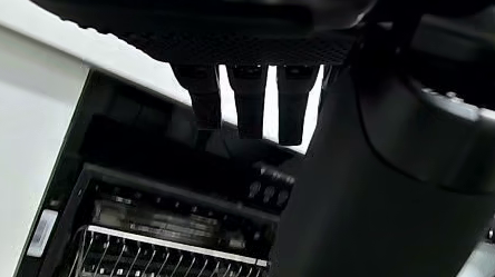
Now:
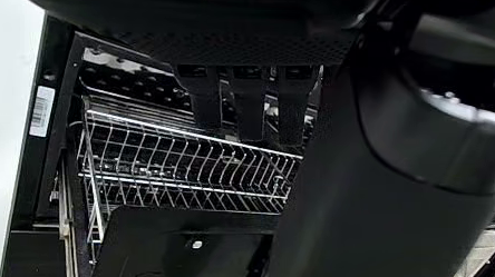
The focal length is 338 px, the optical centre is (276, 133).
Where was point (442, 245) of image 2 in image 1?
on the gripper
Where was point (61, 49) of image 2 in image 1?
[70, 176]
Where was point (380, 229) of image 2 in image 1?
on the gripper
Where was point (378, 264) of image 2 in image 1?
on the gripper
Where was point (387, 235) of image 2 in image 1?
on the gripper
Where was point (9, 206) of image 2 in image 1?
out of view
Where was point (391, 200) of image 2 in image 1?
on the gripper
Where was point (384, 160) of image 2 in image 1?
on the gripper
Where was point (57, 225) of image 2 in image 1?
out of view
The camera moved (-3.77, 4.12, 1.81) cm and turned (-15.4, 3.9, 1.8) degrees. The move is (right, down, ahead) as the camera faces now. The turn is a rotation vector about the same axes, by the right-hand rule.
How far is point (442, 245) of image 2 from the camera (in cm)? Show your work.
Same point in image 1: it moves with the camera, so can't triangulate
Estimated depth ≈ 6.3 cm
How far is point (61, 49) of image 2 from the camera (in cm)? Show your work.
Same point in image 1: (70, 176)
Lens distortion: small
Without the rotation = (70, 176) rotated by (15.4, -3.9, -1.8) degrees = (37, 92)
Disparity in y = 92 - 49 = 43 px
Pixels from centre = 92 - 133 = -41 px
Depth = (focal length × move down - pixels from centre × move ahead) / disparity = (338 × 4.12 - (-41) × 1.81) / 43 = (1392.56 - (-74.21)) / 43 = 1466.77 / 43 = 34.1 cm
